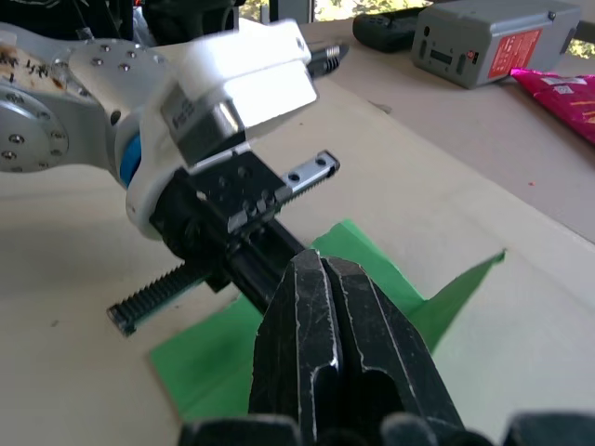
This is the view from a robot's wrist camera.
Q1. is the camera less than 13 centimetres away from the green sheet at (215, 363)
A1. no

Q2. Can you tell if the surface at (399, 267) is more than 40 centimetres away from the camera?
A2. no

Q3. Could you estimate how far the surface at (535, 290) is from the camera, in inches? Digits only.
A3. 8.5

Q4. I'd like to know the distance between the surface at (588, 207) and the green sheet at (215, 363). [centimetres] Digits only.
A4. 29.4

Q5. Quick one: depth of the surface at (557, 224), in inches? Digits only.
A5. 10.3

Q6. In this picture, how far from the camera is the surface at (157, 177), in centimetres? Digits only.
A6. 14.2

